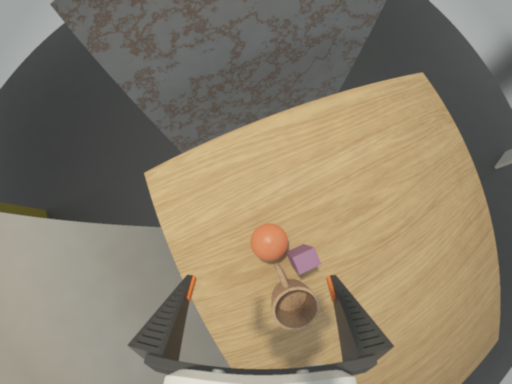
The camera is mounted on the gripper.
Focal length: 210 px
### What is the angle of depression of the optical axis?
80 degrees

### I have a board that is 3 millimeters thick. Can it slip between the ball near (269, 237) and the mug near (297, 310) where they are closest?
yes

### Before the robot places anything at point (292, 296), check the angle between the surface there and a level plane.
0 degrees

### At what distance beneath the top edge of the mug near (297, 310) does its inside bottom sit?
72 millimeters

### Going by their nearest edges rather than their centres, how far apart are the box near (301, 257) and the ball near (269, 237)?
7 millimeters

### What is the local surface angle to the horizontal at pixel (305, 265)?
0 degrees

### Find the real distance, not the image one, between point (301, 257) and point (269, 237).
62 millimeters

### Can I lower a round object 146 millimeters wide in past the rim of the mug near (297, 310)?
no

